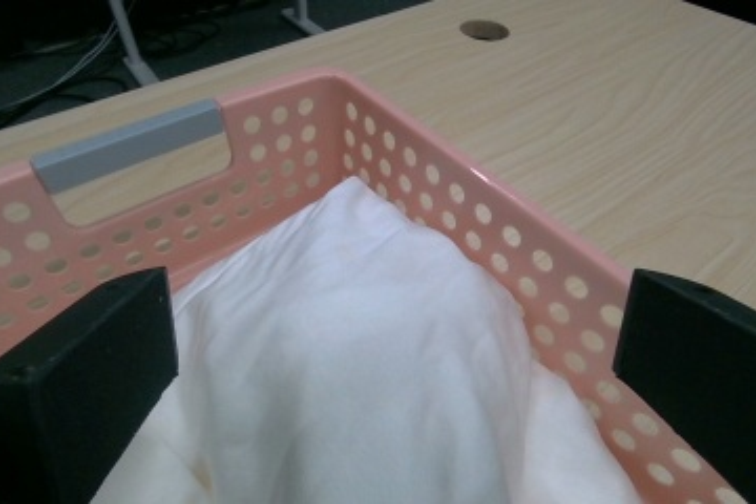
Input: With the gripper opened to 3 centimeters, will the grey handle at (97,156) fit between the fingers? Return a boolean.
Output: True
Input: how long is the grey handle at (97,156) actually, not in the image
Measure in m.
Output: I make the grey handle at (97,156) about 0.078 meters.
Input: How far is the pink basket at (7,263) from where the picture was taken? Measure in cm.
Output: That's 18.9 centimeters.
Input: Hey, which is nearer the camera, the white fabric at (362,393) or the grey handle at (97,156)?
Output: I'd say the white fabric.
